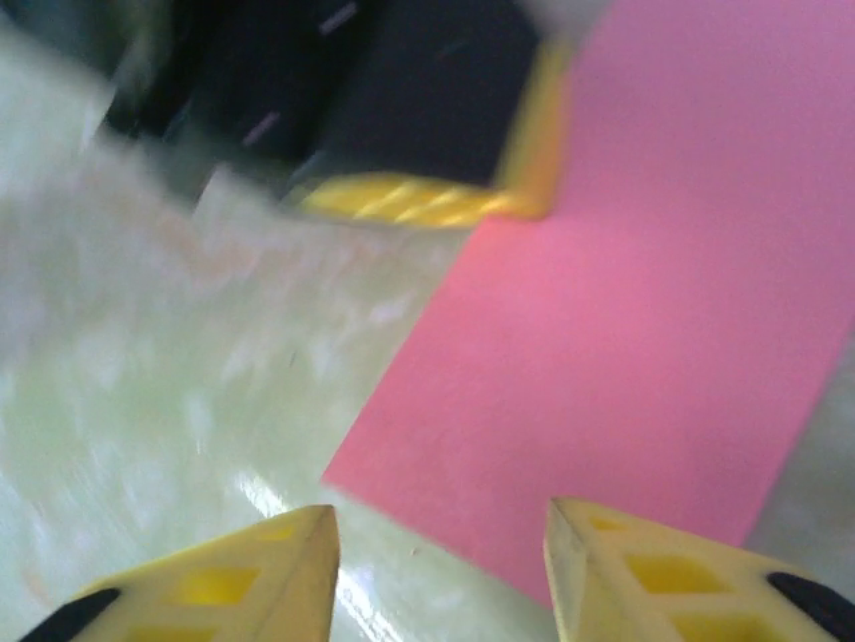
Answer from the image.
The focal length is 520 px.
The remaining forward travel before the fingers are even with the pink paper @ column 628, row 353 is 6 cm.
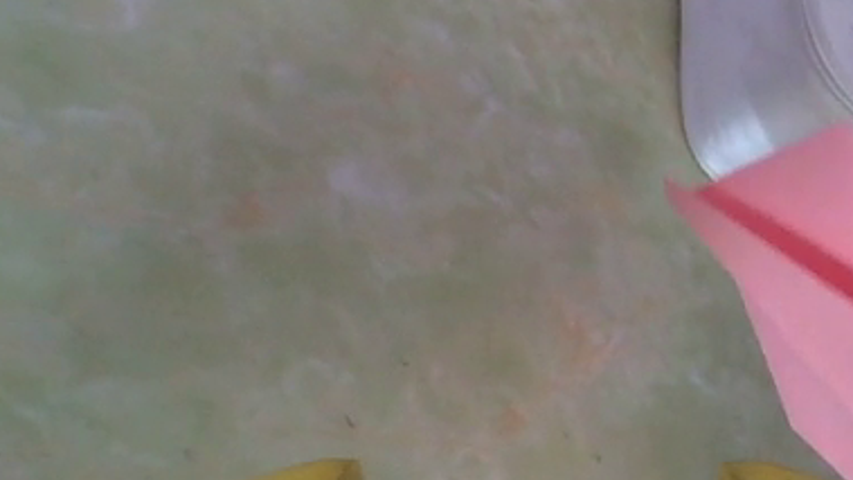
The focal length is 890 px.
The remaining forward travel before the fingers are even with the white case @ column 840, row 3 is 35 cm.
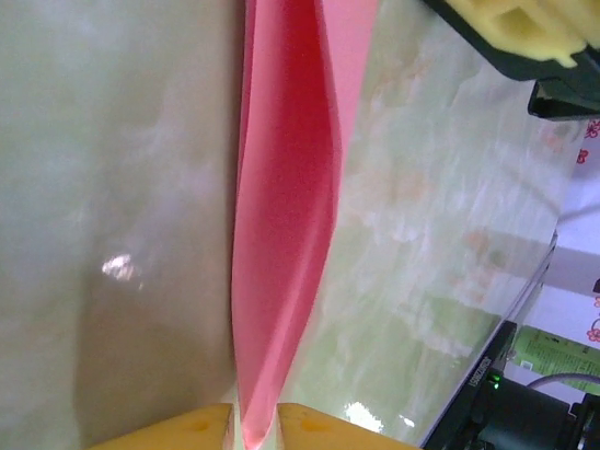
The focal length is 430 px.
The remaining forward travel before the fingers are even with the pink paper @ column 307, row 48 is 1 cm.
